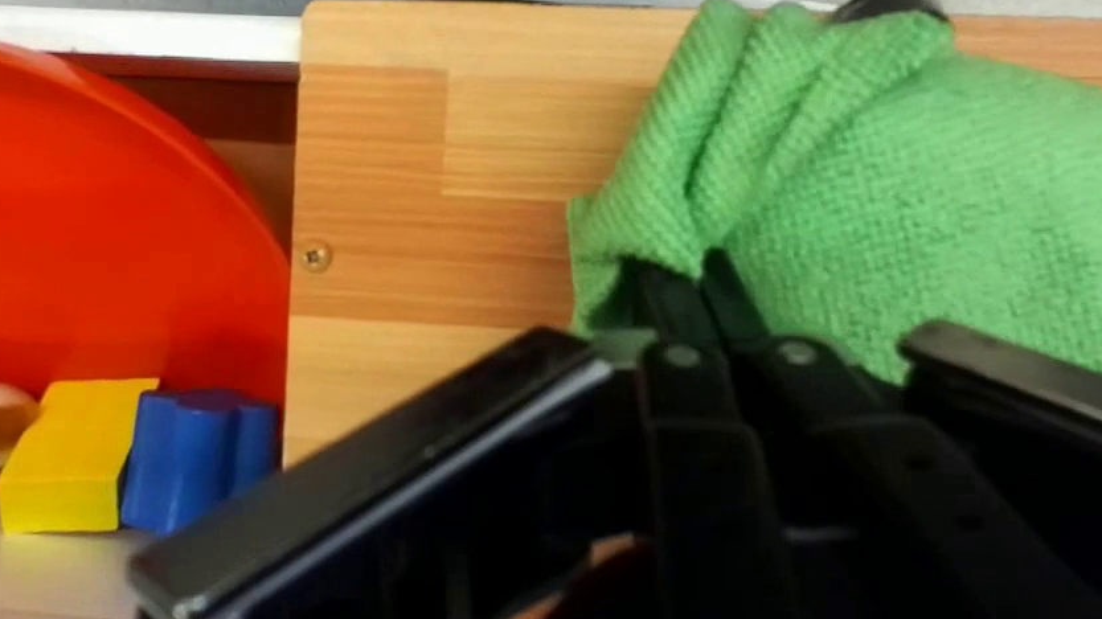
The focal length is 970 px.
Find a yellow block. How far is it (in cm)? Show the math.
Location: (57, 484)
Opposite edges: (50, 530), (91, 381)
Span in the image = √((91 − 50)² + (530 − 381)²) = 155 px
True span ≈ 4.8 cm
Depth = focal length × true span ÷ span in the image = 970 × 4.8 ÷ 155 = 30.0 cm
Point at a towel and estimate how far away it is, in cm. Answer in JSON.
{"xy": [916, 180], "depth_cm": 17.1}
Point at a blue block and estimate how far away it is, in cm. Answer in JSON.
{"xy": [204, 442], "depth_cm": 29.3}
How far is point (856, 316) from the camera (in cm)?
16.8
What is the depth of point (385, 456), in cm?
10.5
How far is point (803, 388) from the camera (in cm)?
12.1
